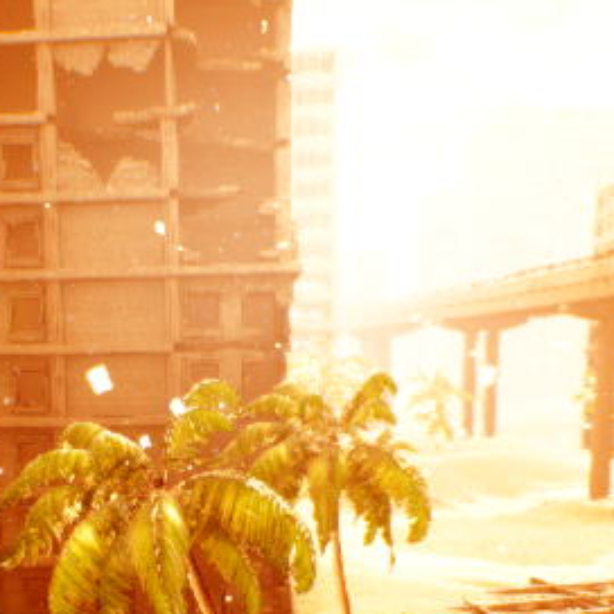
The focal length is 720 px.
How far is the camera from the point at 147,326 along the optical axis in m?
30.6

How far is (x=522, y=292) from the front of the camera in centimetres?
7496

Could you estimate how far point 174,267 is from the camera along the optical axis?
100 feet

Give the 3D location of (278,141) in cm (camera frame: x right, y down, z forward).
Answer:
(-168, -738, 3656)

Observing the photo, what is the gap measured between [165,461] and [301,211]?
209 ft

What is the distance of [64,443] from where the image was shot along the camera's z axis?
18523 mm

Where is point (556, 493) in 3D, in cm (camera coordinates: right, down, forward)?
(2332, 1823, 7179)

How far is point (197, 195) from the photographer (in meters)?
31.3

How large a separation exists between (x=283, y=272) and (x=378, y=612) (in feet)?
53.5

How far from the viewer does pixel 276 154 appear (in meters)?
36.5

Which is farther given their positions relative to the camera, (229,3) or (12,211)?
(229,3)

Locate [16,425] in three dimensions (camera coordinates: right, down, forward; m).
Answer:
(-12.54, 4.98, 29.32)

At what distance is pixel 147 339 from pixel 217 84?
42.1 ft

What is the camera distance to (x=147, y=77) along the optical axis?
3522 cm

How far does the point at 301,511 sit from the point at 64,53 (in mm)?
40599

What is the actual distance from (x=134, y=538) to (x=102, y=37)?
23.4 m

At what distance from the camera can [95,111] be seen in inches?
1534

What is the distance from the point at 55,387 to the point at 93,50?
13705 mm

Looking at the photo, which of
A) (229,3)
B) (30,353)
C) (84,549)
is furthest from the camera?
(229,3)

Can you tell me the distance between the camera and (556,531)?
61.3 m

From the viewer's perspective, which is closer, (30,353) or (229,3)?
(30,353)

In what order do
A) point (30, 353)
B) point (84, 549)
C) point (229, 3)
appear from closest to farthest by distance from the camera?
point (84, 549)
point (30, 353)
point (229, 3)
